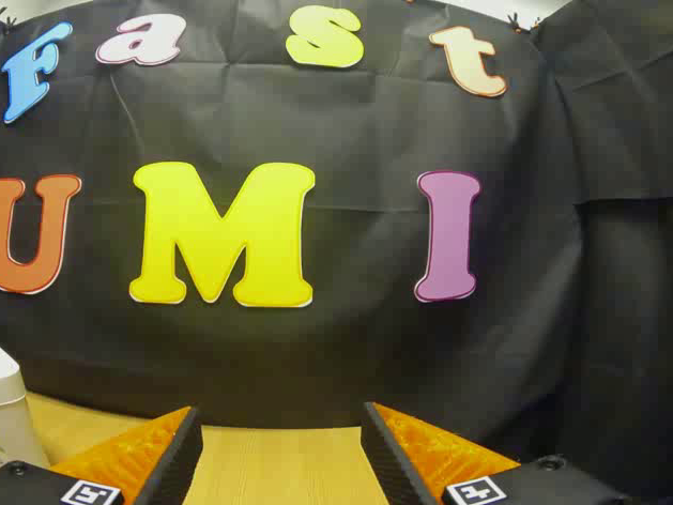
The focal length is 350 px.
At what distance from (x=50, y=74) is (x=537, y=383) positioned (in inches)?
63.75

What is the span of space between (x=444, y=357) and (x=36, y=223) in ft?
3.165

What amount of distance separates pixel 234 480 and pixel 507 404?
26.91 inches

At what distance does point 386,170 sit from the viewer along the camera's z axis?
69.4 centimetres

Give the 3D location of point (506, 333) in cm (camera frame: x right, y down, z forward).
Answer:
(40.7, 20.8, 71.9)

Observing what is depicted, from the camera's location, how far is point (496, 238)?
717 mm

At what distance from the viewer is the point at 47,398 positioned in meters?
0.529

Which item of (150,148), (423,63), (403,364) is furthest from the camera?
(423,63)

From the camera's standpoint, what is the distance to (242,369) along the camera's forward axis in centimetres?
61.7

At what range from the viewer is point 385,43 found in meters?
0.788

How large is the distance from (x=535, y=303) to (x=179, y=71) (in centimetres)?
104.8

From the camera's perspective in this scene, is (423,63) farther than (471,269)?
Yes

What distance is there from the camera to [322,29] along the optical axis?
772mm

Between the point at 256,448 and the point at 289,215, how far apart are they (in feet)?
1.734

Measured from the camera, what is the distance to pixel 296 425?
2.187ft

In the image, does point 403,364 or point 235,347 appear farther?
point 403,364

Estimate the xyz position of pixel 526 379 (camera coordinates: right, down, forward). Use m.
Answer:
(0.505, 0.358, 0.733)

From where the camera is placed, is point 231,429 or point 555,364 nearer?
point 231,429

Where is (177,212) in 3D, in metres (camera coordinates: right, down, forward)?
(-0.296, -0.088, 0.590)

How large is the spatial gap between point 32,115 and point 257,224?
2.310ft

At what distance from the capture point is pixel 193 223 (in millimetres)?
594

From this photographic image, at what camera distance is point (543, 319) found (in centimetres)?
72.5

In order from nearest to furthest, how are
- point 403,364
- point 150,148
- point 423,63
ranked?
1. point 150,148
2. point 403,364
3. point 423,63
